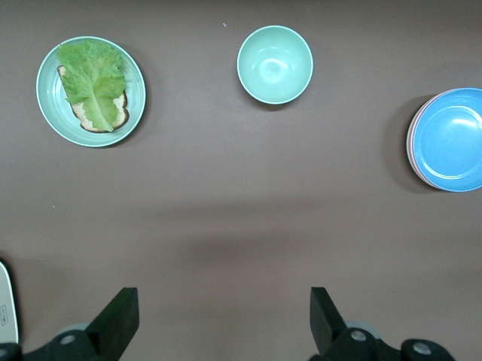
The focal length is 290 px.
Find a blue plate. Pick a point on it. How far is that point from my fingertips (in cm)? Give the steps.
Where the fingertips would meet: at (225, 293), depth ≈ 16.4 cm
Blue plate: at (451, 140), depth ≈ 57.9 cm
Forward = object depth − fingertip depth = 57.9 − 16.4 = 41.5 cm
Right of the fingertips ≈ 42.7 cm
Down from the fingertips ≈ -15.0 cm
Total distance = √(forward² + right² + down²) = √(41.5² + 42.7² + (-15.0)²) = 61.4 cm
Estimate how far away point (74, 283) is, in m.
0.610
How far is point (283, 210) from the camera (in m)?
0.599
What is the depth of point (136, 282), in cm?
61.3
